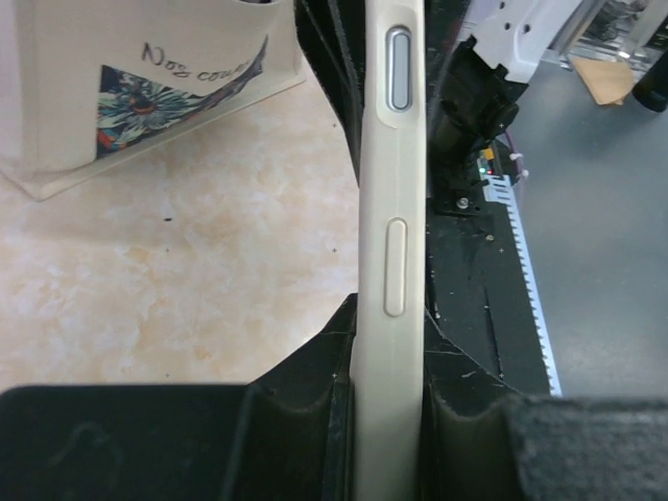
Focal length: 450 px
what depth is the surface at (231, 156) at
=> 51.4 cm
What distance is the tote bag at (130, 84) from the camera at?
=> 37.3 cm
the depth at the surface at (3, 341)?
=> 38.0 cm
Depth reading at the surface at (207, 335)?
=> 41.0 cm
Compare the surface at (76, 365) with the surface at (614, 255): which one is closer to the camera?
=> the surface at (76, 365)
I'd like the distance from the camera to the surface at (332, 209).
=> 50.5 cm
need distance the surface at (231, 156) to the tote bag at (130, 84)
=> 15.1 cm
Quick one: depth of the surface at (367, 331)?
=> 8.3 cm
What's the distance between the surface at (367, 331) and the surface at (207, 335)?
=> 35.3 cm
